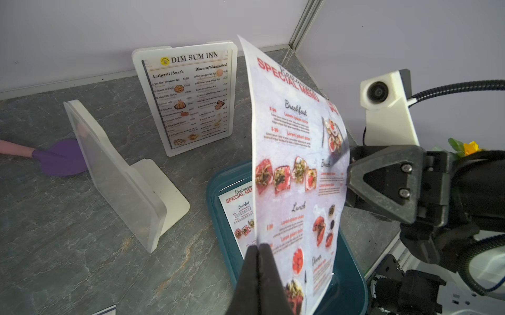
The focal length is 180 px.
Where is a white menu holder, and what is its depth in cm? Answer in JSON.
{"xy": [137, 189], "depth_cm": 19.1}
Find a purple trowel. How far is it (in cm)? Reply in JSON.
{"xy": [62, 161], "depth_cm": 34.7}
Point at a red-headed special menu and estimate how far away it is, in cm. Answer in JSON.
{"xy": [300, 145], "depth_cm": 12.3}
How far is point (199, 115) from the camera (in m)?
0.380
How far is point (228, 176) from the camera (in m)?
0.400
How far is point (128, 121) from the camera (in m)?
0.421
